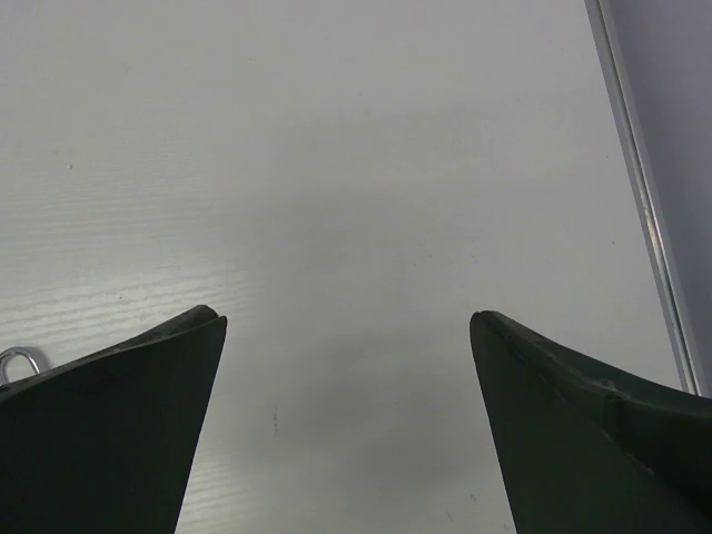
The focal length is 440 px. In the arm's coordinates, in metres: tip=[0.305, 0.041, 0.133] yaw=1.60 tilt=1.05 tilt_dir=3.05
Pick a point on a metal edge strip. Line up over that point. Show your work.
Metal edge strip: pixel (643, 200)
Where the gripper would land: (304, 327)
Error right in the image ≈ 0.289 m
Error up in the image ≈ 0.111 m
Image right, in the arm's axes = (cos(yaw), sin(yaw)) = (cos(1.60), sin(1.60)) = (-0.029, 1.000)
Image up, in the arm's axes = (-sin(yaw), cos(yaw)) = (-1.000, -0.029)
Move = error right * image right + error up * image up = 0.289 * (-0.029, 1.000) + 0.111 * (-1.000, -0.029) = (-0.119, 0.286) m
Goal = tip + move = (0.305, 0.041) + (-0.119, 0.286) = (0.186, 0.327) m
Distance to move = sqrt((-0.119)^2 + 0.286^2) = 0.310 m
Already lined up (within 0.02 m)? 0.310 >= 0.02, so no
